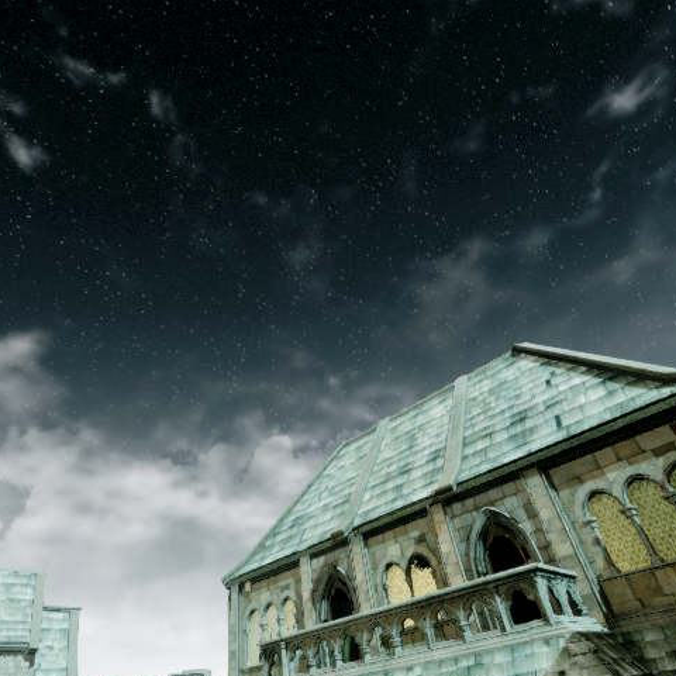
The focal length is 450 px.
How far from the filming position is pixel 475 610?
12525mm

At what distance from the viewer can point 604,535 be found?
73.4 ft

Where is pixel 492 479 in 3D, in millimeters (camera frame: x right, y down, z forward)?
(4423, 4143, 13462)

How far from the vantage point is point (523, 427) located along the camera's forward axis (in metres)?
14.6

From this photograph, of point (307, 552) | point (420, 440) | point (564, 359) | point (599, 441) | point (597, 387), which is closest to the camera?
point (599, 441)

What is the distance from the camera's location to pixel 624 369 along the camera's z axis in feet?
43.6

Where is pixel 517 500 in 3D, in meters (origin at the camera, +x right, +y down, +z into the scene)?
(4.93, 4.55, 12.93)

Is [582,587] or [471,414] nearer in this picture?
[582,587]

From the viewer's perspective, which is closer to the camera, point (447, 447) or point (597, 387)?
point (597, 387)

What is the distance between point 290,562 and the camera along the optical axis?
17.6m

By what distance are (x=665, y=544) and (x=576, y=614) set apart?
1303cm

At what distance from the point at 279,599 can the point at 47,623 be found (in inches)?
1171

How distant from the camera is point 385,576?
14.9 meters

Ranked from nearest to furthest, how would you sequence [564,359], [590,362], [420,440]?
[590,362]
[564,359]
[420,440]

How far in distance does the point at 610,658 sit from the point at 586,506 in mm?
3785

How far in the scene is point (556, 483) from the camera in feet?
41.2

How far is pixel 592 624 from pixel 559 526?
220 centimetres

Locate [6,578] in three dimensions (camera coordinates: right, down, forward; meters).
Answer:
(-25.81, 18.76, 33.98)

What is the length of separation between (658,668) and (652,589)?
1.59 metres

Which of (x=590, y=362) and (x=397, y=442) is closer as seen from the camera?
(x=590, y=362)

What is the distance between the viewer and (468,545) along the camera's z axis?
13.3 m

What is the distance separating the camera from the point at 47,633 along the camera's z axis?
34241mm

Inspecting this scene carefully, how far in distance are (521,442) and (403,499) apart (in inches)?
170
